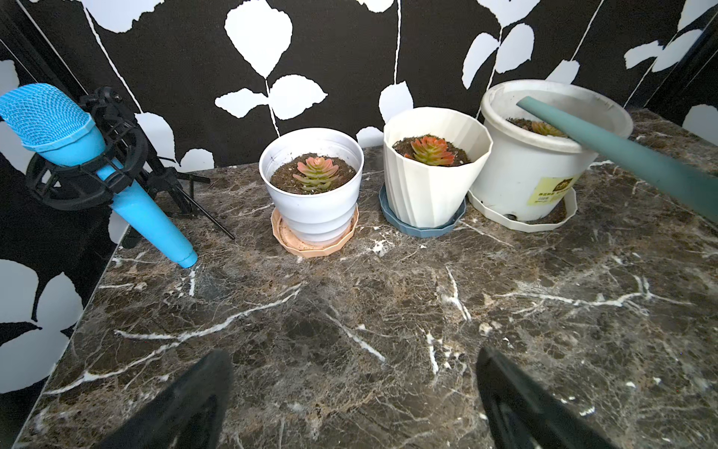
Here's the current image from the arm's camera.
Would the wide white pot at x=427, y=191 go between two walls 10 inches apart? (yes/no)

Yes.

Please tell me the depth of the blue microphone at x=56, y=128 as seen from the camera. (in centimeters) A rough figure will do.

~20 centimeters.

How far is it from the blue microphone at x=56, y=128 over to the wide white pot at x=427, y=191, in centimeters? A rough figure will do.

~35 centimeters.

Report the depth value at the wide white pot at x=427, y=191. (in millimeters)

~313 millimeters.

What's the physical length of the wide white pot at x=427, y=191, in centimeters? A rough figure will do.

~16 centimeters.

